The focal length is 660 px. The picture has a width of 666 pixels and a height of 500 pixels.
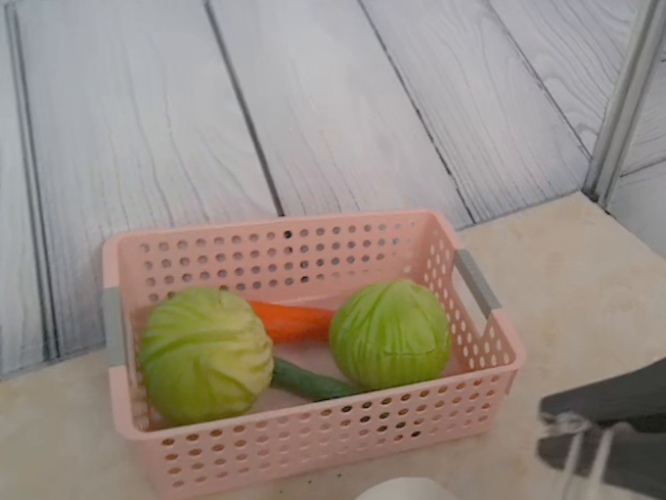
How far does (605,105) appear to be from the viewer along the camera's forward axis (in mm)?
795

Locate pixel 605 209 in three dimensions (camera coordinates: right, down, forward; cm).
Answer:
(35.2, -4.5, 81.5)

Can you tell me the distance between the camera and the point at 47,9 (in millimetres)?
495

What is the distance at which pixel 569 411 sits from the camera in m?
0.163

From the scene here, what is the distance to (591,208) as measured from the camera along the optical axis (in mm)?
790

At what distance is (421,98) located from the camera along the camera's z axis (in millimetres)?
678

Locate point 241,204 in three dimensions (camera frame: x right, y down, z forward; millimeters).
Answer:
(-75, -31, 612)

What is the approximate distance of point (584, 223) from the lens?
76.9 centimetres

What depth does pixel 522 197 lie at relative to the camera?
2.641ft

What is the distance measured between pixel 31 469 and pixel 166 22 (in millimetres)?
312

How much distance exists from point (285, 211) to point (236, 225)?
0.085 m

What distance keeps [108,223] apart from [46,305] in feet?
0.252

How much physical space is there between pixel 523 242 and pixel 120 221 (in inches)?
16.43

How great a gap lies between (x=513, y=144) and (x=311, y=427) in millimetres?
449

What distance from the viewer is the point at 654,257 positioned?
0.723 meters

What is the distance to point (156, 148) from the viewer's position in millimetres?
559

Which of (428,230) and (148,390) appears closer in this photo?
(148,390)

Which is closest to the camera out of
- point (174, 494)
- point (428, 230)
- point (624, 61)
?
point (174, 494)

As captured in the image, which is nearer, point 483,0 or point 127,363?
point 127,363

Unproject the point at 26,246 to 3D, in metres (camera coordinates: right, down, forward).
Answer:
(-0.220, 0.004, 0.533)

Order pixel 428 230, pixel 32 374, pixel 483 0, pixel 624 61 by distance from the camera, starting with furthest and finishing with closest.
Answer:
pixel 624 61 > pixel 483 0 > pixel 428 230 > pixel 32 374

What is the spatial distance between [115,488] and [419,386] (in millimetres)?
221

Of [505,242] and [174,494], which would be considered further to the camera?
[505,242]
